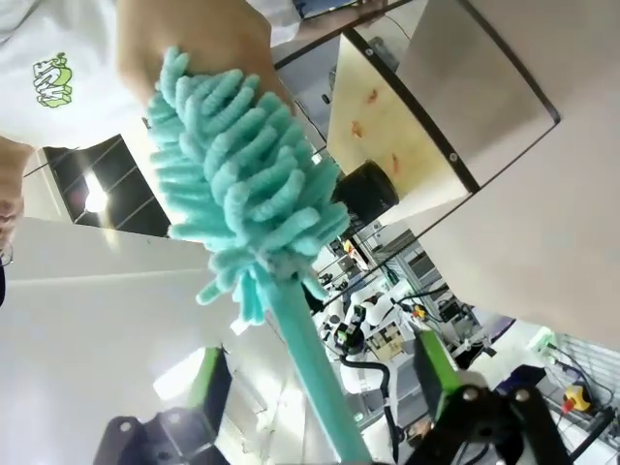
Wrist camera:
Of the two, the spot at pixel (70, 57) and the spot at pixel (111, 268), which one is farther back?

the spot at pixel (111, 268)

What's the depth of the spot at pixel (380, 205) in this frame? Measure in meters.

approximately 0.50 m

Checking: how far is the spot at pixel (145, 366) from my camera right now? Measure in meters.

approximately 2.16 m

